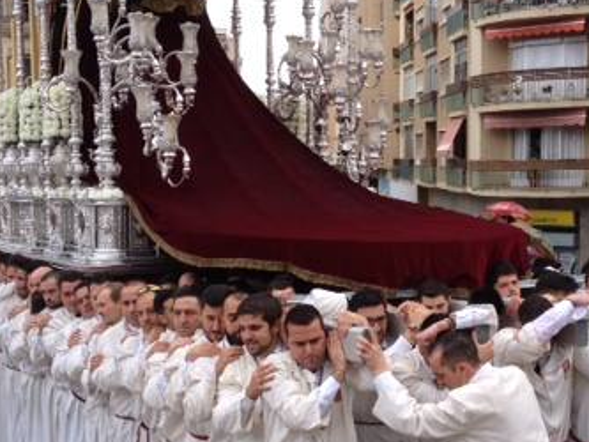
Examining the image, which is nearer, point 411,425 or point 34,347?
point 411,425

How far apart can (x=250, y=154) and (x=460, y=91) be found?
24.8m

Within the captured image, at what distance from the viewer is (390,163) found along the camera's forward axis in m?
47.7

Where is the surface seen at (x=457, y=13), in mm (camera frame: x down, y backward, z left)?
(-6554, -33864, -5141)

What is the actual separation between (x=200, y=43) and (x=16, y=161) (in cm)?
202

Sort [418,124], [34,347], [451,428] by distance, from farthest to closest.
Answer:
[418,124] > [34,347] > [451,428]

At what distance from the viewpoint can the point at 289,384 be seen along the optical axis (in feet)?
15.0

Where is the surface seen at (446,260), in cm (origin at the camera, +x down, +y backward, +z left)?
(28, -746, -107)

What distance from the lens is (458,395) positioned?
4250 millimetres

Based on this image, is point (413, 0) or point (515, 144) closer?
point (515, 144)

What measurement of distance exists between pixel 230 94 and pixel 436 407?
238 inches

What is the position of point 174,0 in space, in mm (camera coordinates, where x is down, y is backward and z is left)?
(-2013, -9969, 1095)

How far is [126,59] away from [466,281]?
307 cm

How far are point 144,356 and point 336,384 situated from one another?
186 cm

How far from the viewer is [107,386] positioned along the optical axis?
20.3ft

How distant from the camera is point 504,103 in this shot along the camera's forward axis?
2967 centimetres

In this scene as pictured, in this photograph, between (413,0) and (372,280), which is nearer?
(372,280)

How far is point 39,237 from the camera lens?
9.52 metres

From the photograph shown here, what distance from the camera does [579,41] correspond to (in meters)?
28.9

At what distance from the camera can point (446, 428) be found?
4.27 meters

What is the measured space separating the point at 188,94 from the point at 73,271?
1594mm

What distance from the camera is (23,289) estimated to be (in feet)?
26.6

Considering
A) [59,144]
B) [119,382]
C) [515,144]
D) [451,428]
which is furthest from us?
[515,144]
